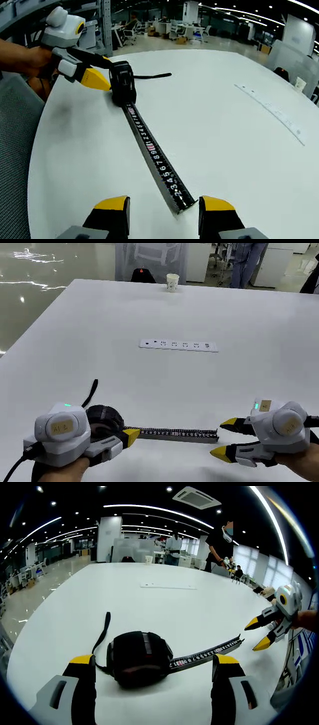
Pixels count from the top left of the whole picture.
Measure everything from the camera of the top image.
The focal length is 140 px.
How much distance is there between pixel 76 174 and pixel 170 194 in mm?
138

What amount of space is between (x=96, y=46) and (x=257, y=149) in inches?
53.20

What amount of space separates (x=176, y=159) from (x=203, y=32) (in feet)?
18.96

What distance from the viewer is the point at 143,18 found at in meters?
4.78

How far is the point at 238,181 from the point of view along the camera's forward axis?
6.74 inches

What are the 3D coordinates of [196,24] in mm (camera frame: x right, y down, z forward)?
(1332, -3579, 4295)

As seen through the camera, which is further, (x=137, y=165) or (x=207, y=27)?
(x=207, y=27)

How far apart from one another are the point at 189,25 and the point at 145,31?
5.742 ft

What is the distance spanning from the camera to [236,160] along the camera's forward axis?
20.0 centimetres

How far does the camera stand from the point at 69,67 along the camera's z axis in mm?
164

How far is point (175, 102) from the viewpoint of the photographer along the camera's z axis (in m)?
0.31

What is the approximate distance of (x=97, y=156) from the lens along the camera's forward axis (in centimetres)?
20.0

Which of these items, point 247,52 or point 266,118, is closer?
point 266,118

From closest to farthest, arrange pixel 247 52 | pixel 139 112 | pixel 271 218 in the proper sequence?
pixel 271 218
pixel 139 112
pixel 247 52

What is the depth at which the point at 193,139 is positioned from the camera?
0.23 meters

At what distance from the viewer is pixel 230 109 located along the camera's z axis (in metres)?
0.30

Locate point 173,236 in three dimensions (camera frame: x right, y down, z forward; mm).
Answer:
(14, 132, 120)
